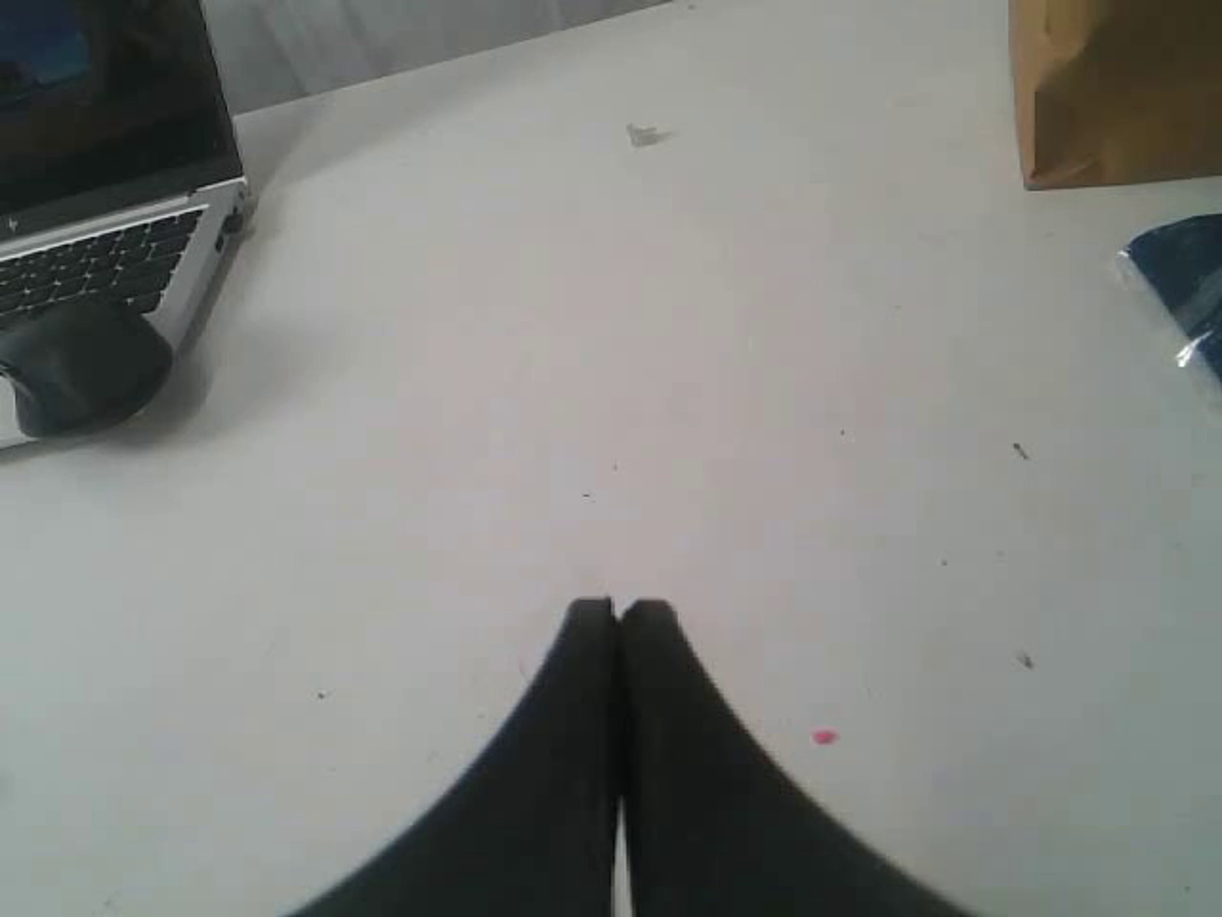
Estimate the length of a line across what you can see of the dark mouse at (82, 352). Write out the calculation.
Physical size ≈ 4.2 cm
Opposite edges: (67, 306), (107, 426)
Size in pixels = √((107 - 67)² + (426 - 306)²) = 126 px
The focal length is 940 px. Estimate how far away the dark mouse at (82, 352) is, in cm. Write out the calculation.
Distance = focal length · physical size / size in pixels = 940 · 4.2 / 126 = 31.3 cm
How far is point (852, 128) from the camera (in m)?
0.41
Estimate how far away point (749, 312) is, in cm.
32.5
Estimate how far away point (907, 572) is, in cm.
23.2
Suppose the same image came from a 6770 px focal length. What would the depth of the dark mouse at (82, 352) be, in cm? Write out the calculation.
Distance = focal length · physical size / size in pixels = 6770 · 4.2 / 126 = 225.7 cm
